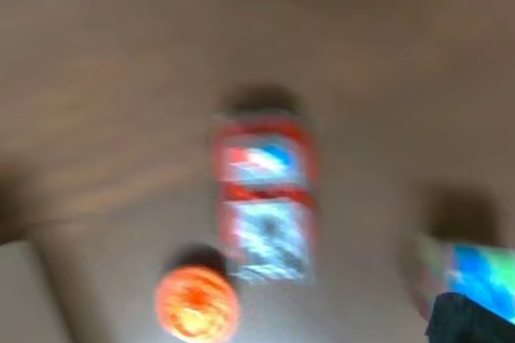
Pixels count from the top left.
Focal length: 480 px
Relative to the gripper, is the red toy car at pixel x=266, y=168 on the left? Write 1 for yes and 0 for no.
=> 0
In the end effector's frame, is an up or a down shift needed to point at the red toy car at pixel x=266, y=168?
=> Down.
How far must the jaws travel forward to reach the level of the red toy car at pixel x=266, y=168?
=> 0.188 meters.
